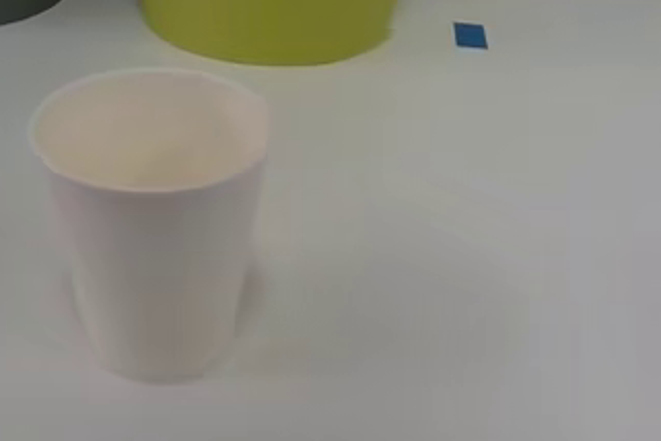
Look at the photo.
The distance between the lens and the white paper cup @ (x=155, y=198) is 0.208 meters.
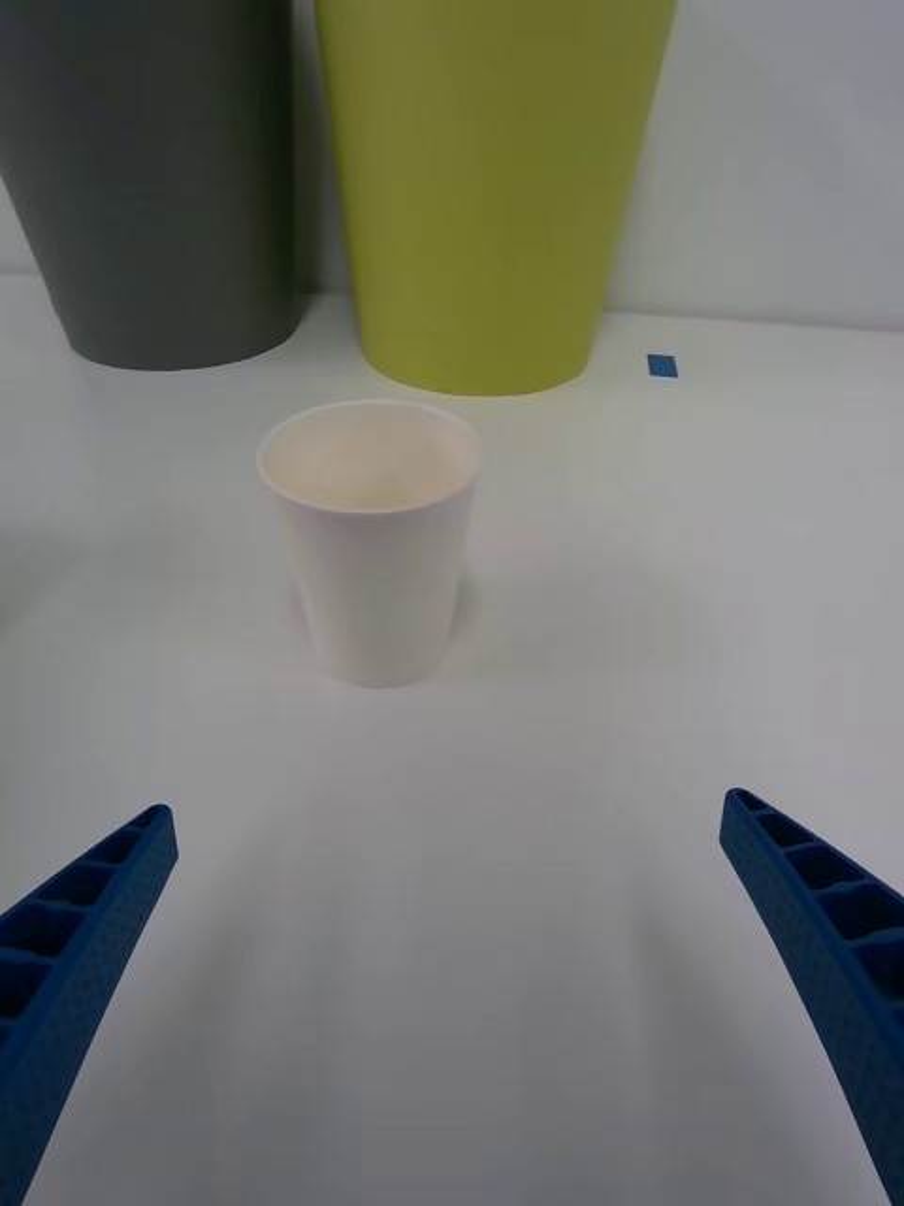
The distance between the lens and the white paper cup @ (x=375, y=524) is 0.209 meters.
